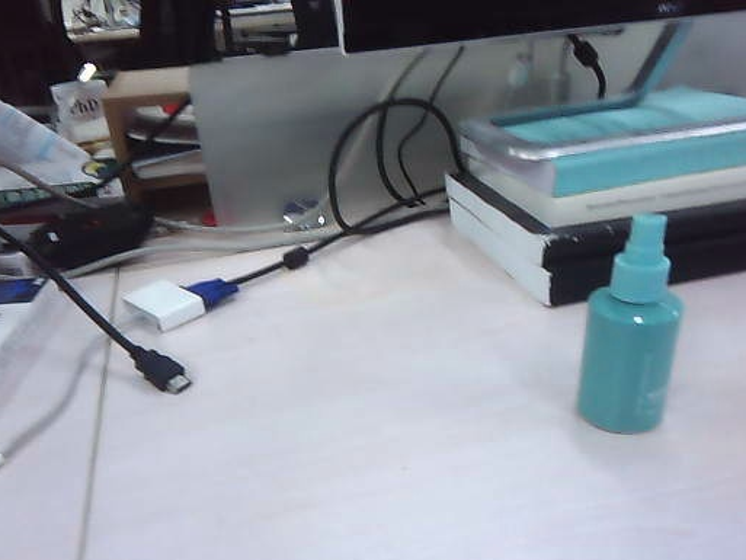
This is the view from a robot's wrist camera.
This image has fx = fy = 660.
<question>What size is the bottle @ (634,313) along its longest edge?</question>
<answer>Approximately 117 mm.</answer>
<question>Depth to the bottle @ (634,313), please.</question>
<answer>331 mm.</answer>
